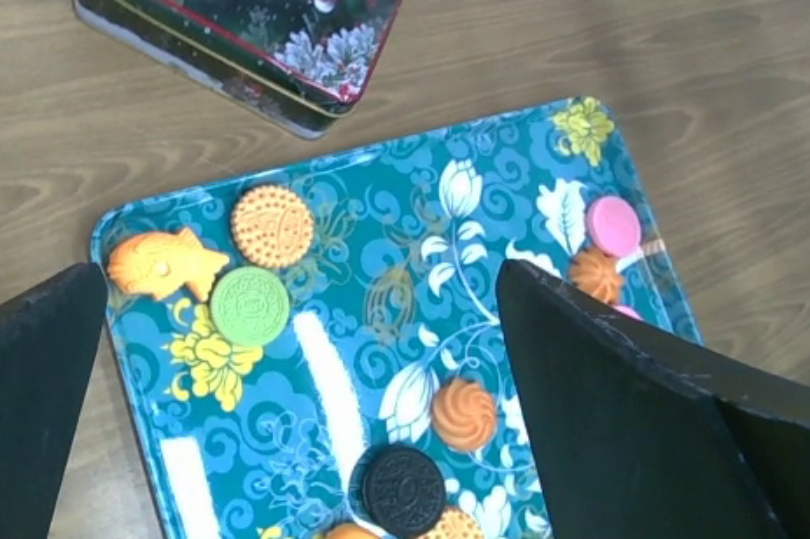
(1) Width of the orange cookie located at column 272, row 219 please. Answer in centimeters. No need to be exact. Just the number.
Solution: 5
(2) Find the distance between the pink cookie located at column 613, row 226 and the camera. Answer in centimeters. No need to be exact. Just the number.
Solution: 48
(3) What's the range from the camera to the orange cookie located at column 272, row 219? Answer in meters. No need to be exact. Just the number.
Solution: 0.39
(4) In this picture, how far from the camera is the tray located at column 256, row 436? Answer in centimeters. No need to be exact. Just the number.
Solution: 37
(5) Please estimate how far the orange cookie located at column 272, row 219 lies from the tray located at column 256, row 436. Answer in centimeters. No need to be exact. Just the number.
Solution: 12
